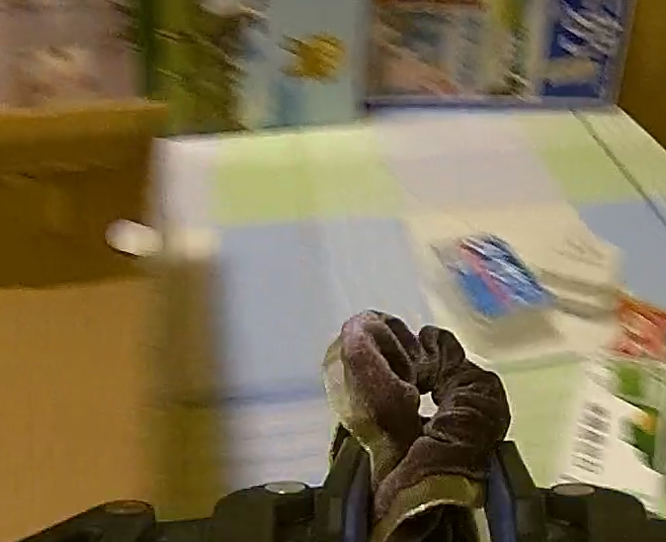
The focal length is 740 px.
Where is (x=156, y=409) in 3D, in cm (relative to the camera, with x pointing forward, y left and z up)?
(40.7, 10.1, -7.8)

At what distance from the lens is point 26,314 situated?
18.38 inches

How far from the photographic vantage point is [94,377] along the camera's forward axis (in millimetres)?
425

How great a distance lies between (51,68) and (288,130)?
0.23 m

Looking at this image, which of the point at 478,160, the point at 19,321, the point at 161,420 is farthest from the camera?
the point at 478,160

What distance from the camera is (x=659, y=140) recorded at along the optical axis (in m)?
0.93

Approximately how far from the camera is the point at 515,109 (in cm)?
74.8

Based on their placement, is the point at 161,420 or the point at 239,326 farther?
the point at 239,326

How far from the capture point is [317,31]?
0.64m

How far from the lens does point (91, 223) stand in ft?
1.54

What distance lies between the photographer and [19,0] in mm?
557

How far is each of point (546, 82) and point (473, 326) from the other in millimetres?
387

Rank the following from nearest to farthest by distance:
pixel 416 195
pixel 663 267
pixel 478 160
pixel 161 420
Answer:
pixel 161 420
pixel 663 267
pixel 416 195
pixel 478 160

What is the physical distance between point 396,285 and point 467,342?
7.1 centimetres

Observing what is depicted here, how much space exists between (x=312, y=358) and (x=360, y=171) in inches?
9.28

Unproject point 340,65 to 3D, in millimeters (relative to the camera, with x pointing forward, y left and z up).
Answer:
(665, -4, 189)

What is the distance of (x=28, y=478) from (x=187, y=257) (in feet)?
0.70

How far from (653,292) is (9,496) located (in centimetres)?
44.5

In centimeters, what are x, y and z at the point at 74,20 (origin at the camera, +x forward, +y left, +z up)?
(58.1, 22.6, 21.2)

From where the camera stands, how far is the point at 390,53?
70.2cm

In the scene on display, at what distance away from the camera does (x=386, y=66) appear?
0.71m

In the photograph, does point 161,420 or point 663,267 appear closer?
point 161,420
